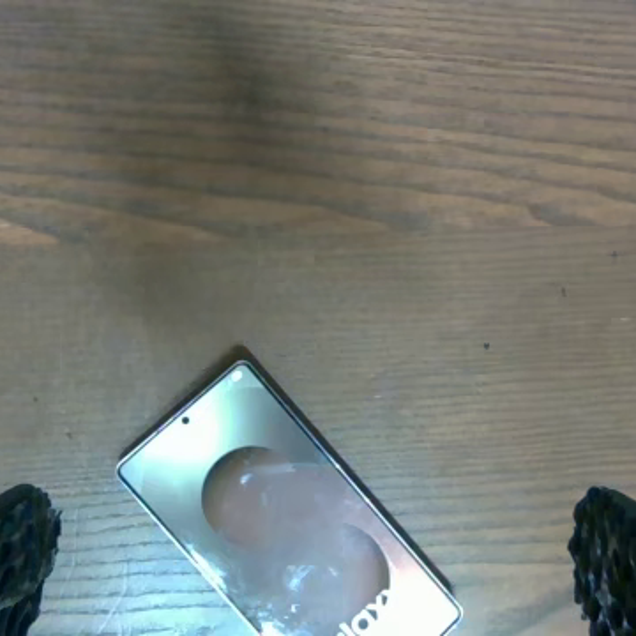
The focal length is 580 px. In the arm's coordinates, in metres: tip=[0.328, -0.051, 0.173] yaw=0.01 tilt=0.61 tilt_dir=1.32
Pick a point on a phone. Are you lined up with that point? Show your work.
Phone: at (234, 474)
Going straight down, the gripper lands at: (249, 440)
Offset right in the picture ≈ -0.006 m
Offset up in the picture ≈ -0.016 m
Picture right, in the arm's axes = (cos(yaw), sin(yaw)) = (cos(0.01), sin(0.01)) = (1.000, 0.010)
Picture up, in the arm's axes = (-sin(yaw), cos(yaw)) = (-0.010, 1.000)
Move = offset right × picture right + offset up × picture up = -0.006 × (1.000, 0.010) + (-0.016) × (-0.010, 1.000) = (-0.006, -0.016) m
Goal = tip + move = (0.328, -0.051) + (-0.006, -0.016) = (0.322, -0.067) m
Distance to move = √((-0.006)² + (-0.016)²) = 0.017 m
Lined up (within 0.02 m)? 0.017 < 0.02, so yes
